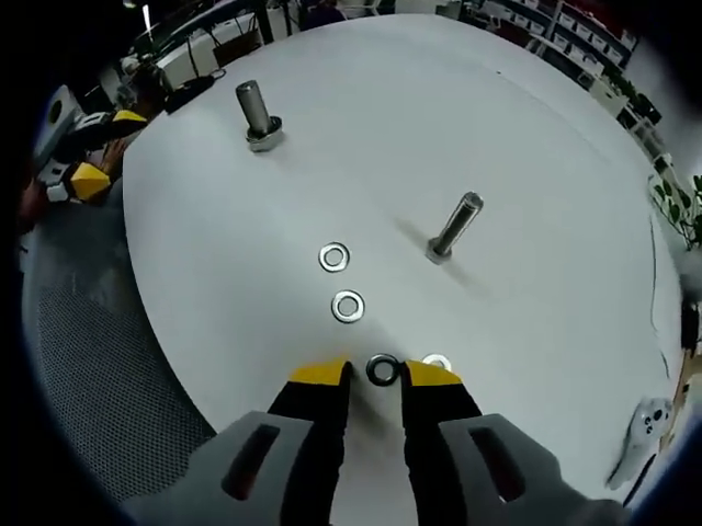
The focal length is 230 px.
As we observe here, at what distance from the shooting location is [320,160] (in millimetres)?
173

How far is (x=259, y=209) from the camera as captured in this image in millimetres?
159

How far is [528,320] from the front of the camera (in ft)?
0.420

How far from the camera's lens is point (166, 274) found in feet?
0.469

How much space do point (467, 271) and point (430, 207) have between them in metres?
0.051

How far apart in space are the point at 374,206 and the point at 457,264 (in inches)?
2.70

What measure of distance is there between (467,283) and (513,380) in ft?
0.250

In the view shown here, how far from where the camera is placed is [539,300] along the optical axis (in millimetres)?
132

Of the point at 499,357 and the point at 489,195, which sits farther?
the point at 489,195

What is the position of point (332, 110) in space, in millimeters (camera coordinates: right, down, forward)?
(-33, -155, 199)

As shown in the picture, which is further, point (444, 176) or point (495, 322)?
point (444, 176)

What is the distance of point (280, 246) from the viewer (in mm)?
148

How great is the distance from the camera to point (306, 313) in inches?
5.26

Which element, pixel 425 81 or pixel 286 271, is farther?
pixel 425 81

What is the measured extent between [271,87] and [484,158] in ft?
0.923

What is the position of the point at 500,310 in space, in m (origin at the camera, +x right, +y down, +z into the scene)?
(0.089, 0.032, 0.131)

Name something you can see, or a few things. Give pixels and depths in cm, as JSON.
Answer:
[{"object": "thicker stud", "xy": [257, 113], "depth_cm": 14.7}, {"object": "slim threaded stud", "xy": [454, 226], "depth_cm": 10.9}, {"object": "dark washer", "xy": [382, 369], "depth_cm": 12.2}]

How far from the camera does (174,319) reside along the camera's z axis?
0.131m
